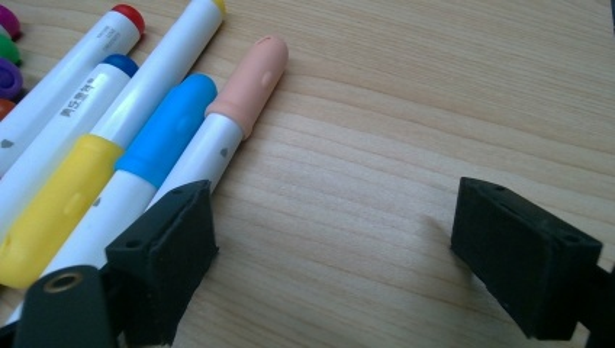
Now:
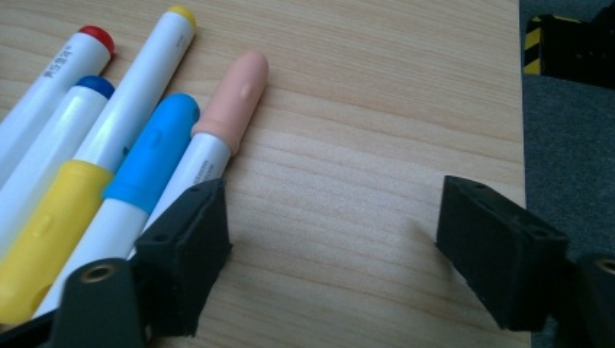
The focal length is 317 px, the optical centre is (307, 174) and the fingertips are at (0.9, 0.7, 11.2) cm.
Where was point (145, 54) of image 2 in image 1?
[171, 37]
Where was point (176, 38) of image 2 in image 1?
[203, 24]
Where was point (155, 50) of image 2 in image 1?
[181, 33]
